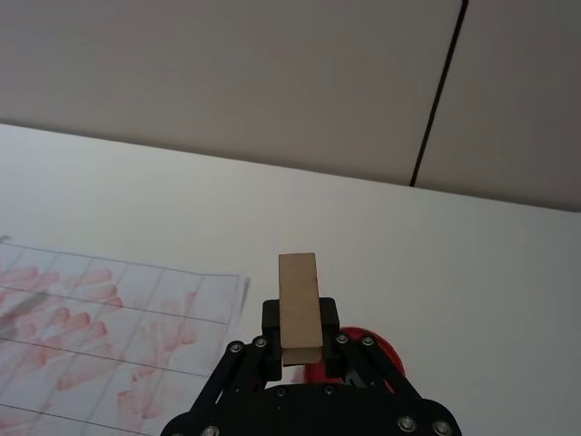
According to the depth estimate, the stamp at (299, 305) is 160 millimetres from the camera.
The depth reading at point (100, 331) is 269 millimetres.
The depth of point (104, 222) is 338 millimetres.
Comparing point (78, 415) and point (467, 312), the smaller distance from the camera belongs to point (78, 415).
